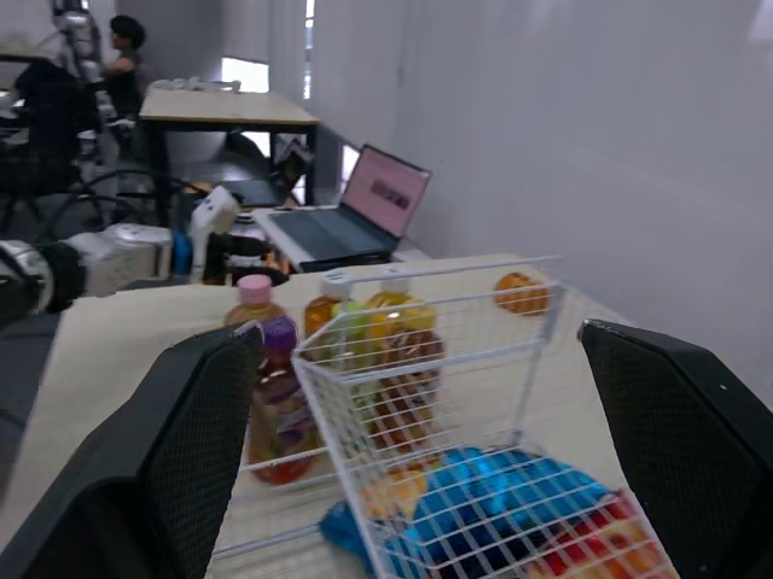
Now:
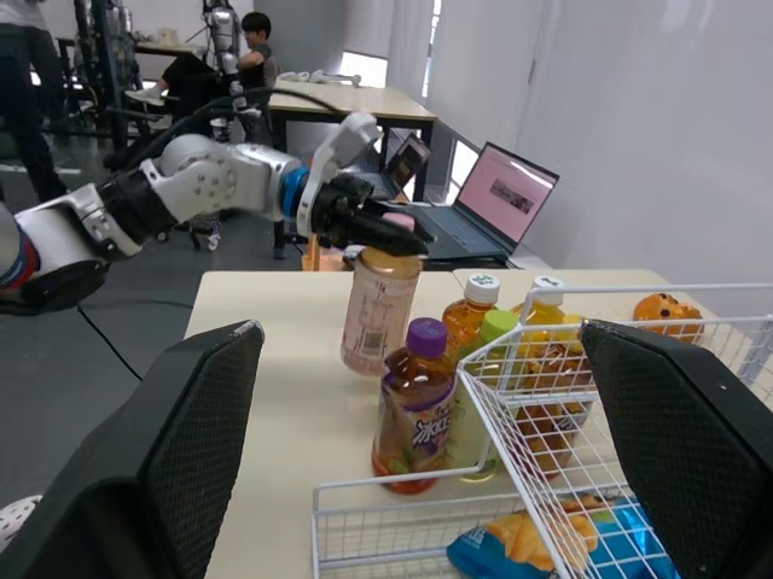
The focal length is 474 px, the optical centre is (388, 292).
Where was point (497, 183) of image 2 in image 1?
[376, 183]
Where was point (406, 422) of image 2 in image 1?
[268, 415]
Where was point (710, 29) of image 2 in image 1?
[539, 37]
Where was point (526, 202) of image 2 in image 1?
[403, 198]
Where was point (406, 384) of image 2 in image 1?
[264, 379]
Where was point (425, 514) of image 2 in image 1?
[300, 498]
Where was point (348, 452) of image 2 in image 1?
hidden
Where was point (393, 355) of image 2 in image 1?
hidden
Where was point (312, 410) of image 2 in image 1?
hidden
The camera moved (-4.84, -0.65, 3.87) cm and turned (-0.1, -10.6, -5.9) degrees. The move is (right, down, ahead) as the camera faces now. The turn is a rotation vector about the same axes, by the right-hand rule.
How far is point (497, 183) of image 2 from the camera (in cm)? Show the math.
Match in image 1: (376, 183)
Lens distortion: small
Without the rotation = (376, 183) rotated by (0.1, 10.6, 5.9) degrees = (476, 184)
Parallax in x = 476 − 497 = -21 px
Pixels from centre = 476 − 388 = 88 px
Depth = (focal length × move right − pixels from centre × move ahead) / parallax = (474 × (-4.84) − 88 × 3.87) / (-21) = (-2294.16 − 340.56) / (-21) = -2634.72 / (-21) = 125.5 cm
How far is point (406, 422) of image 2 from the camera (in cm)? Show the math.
Match in image 1: (268, 415)
Lens distortion: small
Without the rotation = (268, 415) rotated by (0.1, 10.6, 5.9) degrees = (347, 402)
Parallax in x = 347 − 406 = -59 px
Pixels from centre = 347 − 388 = -41 px
Depth = (focal length × move right − pixels from centre × move ahead) / parallax = (474 × (-4.84) − (-41) × 3.87) / (-59) = (-2294.16 − (-158.67)) / (-59) = -2135.49 / (-59) = 36.2 cm
